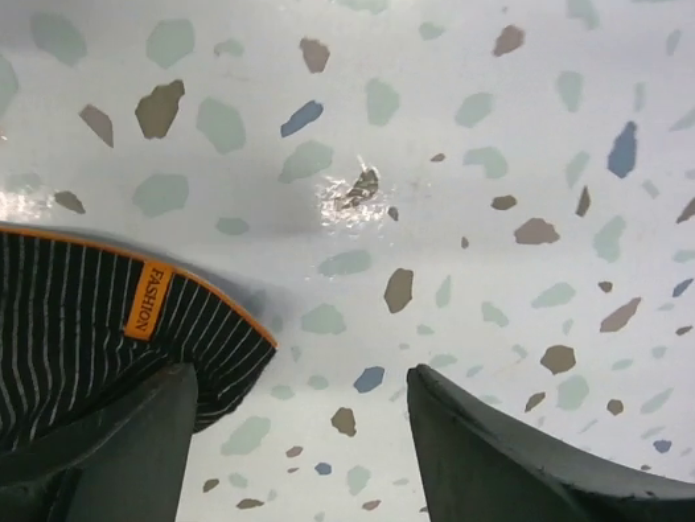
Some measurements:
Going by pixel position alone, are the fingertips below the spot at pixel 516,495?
No

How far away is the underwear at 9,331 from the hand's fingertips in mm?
108 mm

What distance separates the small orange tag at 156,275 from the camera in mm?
187 mm

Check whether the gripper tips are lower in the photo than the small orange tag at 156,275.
Yes

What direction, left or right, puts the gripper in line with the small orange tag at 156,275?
Left

